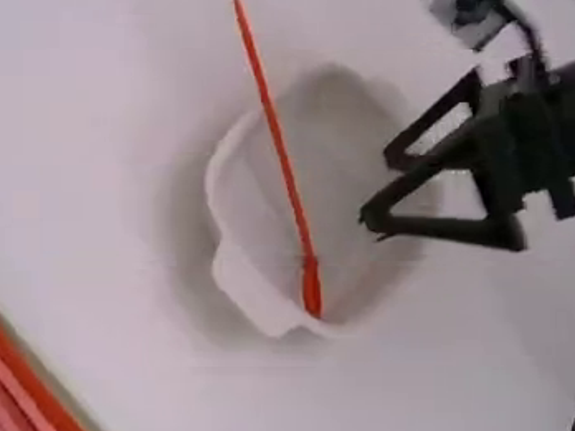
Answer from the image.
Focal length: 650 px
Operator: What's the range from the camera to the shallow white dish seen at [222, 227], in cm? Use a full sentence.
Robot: In camera coordinates, the shallow white dish seen at [222, 227] has a depth of 34.9 cm.
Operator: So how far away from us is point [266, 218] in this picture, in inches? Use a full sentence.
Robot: From the viewpoint of this photo, point [266, 218] is 16.6 in away.
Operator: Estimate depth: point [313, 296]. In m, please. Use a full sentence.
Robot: In this image, the depth of point [313, 296] is roughly 0.415 m.
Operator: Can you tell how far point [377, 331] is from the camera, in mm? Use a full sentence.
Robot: Measured from the camera, point [377, 331] is 442 mm away.
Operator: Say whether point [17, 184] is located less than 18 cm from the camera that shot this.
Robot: no
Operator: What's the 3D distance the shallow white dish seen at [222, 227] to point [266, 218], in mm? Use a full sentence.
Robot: The vector from the shallow white dish seen at [222, 227] to point [266, 218] has a length of 76 mm.
